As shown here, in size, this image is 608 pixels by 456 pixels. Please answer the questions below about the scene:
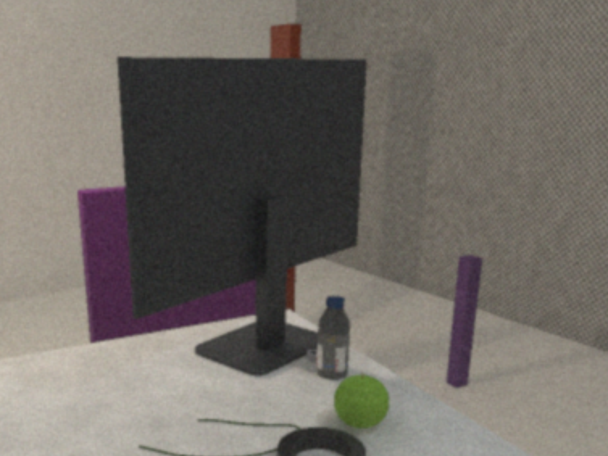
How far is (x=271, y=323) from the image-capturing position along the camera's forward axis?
3.968ft

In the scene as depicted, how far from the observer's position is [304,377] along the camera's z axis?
1.126 m

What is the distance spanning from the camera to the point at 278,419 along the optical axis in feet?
3.223

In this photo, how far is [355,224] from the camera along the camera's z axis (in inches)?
56.29

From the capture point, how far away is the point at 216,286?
1.119m

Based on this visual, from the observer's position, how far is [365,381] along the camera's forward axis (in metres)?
0.955

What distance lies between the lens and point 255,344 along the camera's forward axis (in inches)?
48.74

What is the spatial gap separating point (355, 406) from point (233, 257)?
344mm

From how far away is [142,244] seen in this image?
0.979 m

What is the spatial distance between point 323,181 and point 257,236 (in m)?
0.206

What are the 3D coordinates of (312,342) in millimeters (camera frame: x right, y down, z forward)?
(14, 211, 1254)

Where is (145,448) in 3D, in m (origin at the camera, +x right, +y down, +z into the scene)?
(-0.213, 0.297, 0.885)

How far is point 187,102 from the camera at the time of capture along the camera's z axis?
3.326 feet

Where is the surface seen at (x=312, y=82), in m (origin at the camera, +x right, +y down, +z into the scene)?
(0.011, -0.250, 1.242)

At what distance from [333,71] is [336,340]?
0.495 metres
